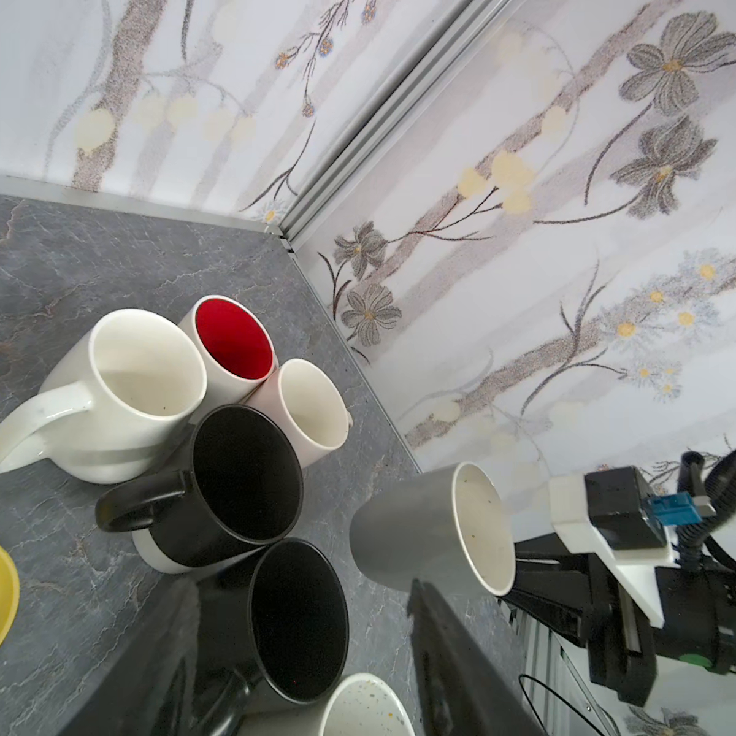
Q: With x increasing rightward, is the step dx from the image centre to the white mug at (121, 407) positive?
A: No.
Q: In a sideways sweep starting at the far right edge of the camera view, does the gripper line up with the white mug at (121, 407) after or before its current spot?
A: After.
